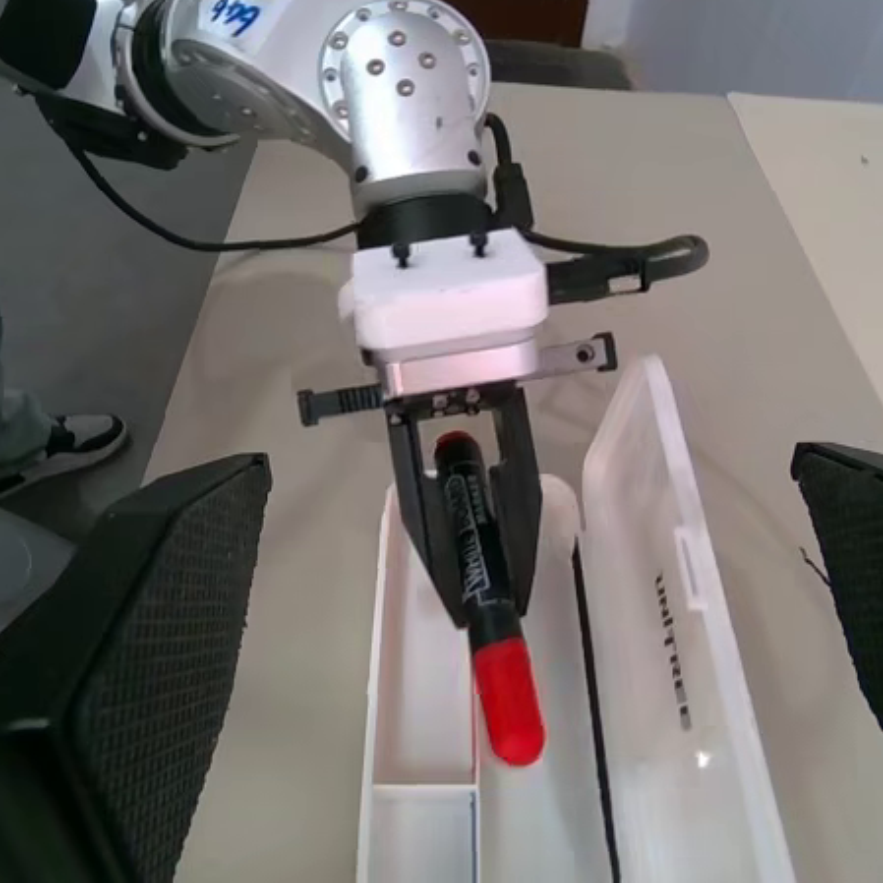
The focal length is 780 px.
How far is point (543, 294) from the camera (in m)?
0.21
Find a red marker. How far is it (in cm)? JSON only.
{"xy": [500, 651], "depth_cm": 20.9}
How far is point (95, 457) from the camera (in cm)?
113.1
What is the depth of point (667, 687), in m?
0.24
